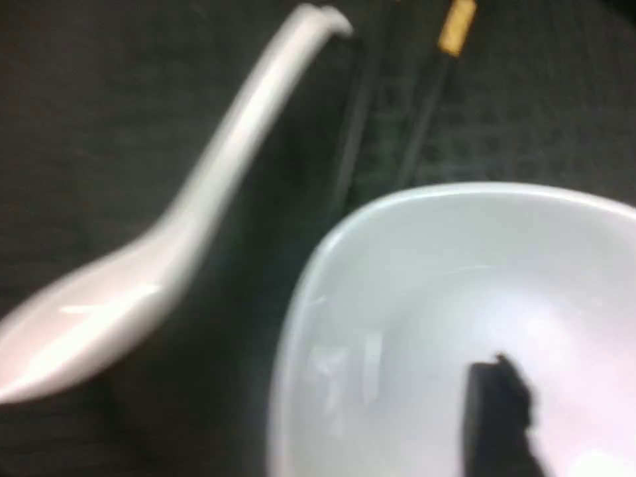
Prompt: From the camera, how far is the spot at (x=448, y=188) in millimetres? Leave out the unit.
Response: 174

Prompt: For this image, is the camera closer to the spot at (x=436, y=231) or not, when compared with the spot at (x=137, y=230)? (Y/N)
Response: Y.

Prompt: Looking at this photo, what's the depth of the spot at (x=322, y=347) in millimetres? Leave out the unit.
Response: 181

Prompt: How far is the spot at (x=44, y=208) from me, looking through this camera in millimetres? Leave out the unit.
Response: 209

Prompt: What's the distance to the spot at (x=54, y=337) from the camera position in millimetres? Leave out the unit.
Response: 200

